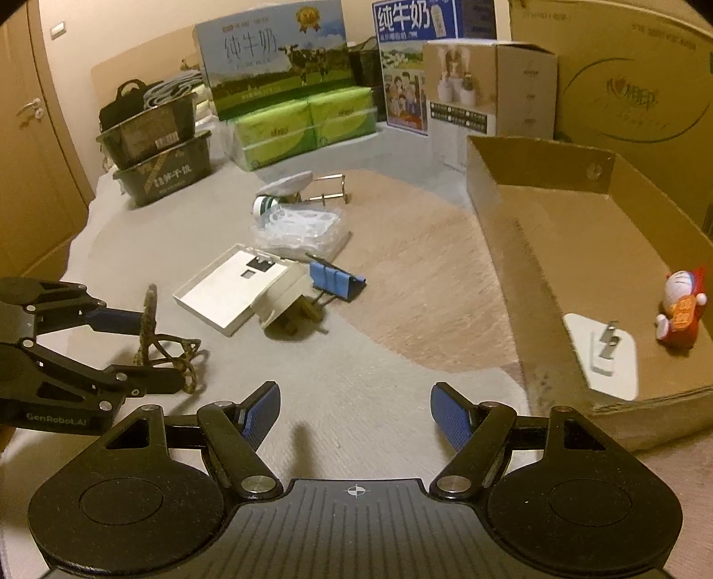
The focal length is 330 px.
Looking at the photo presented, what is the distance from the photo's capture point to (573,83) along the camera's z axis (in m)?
0.291

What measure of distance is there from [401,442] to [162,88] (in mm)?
1324

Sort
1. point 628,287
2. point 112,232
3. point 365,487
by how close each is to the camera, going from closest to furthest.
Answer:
point 365,487 → point 628,287 → point 112,232

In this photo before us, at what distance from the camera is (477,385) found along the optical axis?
0.187 m

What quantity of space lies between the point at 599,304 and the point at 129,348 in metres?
0.401

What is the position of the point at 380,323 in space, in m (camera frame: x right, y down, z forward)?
(0.018, 0.010, 0.234)

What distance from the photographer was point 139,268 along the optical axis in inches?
13.53

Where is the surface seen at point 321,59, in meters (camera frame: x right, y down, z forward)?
(-0.063, -0.464, 0.494)

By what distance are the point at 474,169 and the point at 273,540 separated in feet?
1.119

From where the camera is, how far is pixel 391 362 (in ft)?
0.686

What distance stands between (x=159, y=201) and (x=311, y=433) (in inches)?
21.46

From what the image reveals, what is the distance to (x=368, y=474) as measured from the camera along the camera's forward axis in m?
0.159

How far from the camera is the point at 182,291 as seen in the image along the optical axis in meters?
0.287

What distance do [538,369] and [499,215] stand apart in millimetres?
123

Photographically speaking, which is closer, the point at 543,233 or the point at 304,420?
the point at 304,420

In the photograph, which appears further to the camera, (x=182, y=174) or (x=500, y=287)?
(x=182, y=174)

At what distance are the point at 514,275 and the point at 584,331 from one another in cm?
6.1

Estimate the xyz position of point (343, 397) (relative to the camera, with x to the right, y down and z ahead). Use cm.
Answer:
(-0.7, 5.3, 19.6)

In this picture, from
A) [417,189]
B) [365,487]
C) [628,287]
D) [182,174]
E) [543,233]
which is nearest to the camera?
[365,487]

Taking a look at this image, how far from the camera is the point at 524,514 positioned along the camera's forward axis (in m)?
0.045

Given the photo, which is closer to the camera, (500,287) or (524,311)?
(524,311)

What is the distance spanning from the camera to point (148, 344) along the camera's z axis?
19.0 cm

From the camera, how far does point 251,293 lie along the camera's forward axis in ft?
0.906
